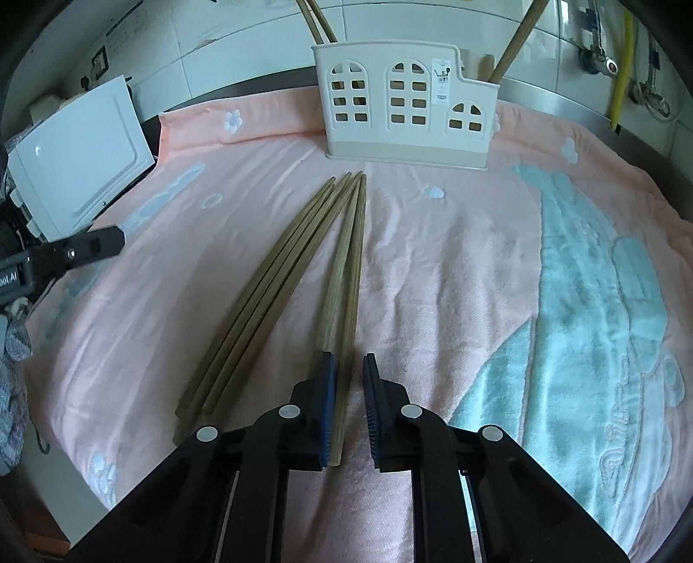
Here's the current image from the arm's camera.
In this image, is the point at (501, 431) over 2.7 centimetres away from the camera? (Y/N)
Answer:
Y
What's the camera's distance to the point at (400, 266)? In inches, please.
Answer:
6.5 inches
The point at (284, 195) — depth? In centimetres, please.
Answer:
24.0 centimetres
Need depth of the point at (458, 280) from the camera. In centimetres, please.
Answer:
15.4 centimetres
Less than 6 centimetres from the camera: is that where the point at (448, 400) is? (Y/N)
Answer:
N
